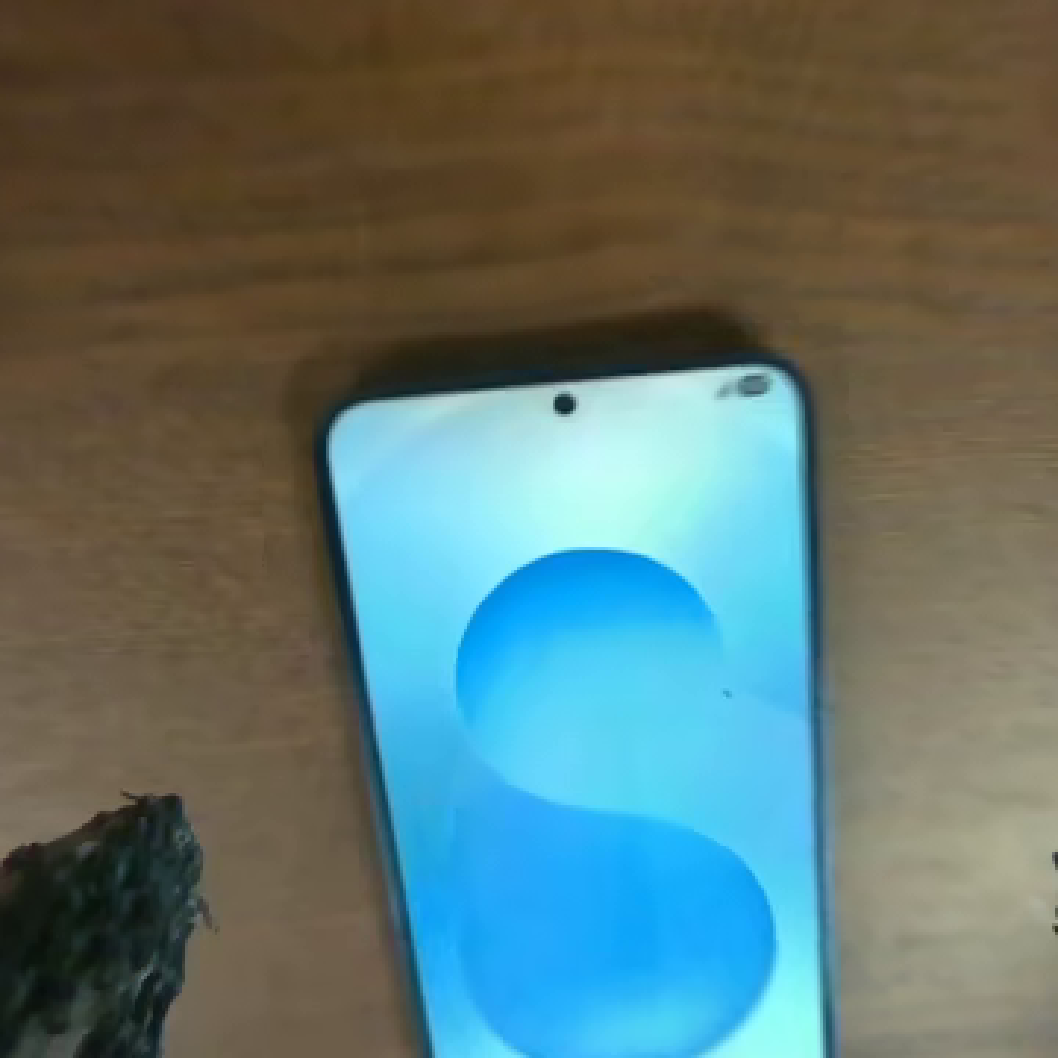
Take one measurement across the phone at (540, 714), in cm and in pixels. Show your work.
Real span ≈ 7.3 cm
Opposite edges: (367, 721), (816, 704)
Span in pixels = √((816 − 367)² + (721 − 704)²) = 449 px
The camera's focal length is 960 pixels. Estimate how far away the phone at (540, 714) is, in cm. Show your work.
Distance from the camera = focal length × real span ÷ span in pixels = 960 × 7.3 ÷ 449 = 15.6 cm
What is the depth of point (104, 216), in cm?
13.7
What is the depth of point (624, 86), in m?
0.141
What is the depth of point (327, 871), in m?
0.168
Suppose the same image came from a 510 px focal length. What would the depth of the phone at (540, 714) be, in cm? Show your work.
Distance from the camera = focal length × real span ÷ span in pixels = 510 × 7.3 ÷ 449 = 8.3 cm
